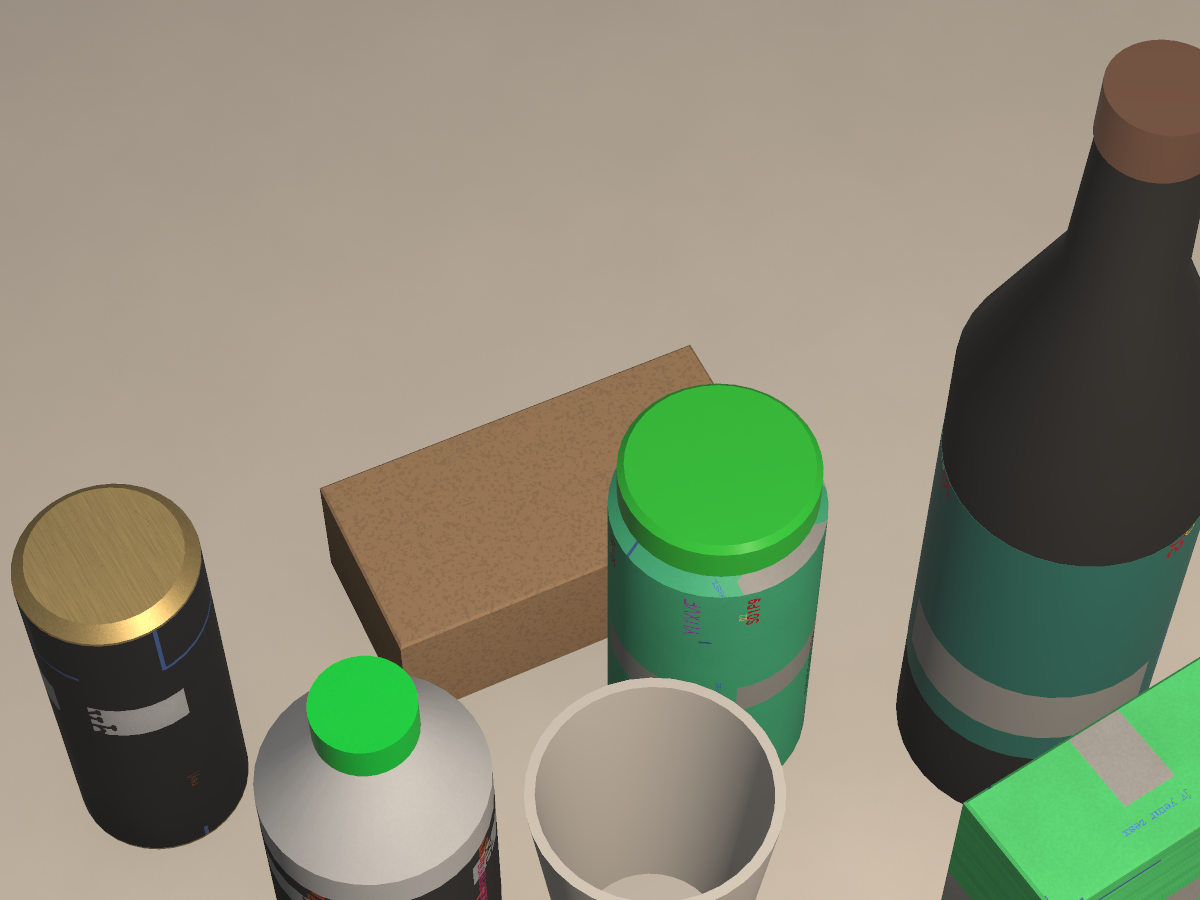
closer: point x=833, y=281 or the can at x=133, y=662: the can at x=133, y=662
the box at x=494, y=534 observed depth: 0.890 m
dist the can at x=133, y=662 to the bottle at x=1068, y=456: 0.263 m
farther from viewpoint point x=388, y=617 vs the bottle at x=1068, y=456: point x=388, y=617
point x=375, y=743 z distance from camera: 0.748 m
distance from camera to point x=939, y=667: 0.840 m
point x=938, y=412 vs point x=1157, y=89 nearer: point x=1157, y=89
point x=5, y=649 distance from lens: 0.920 m
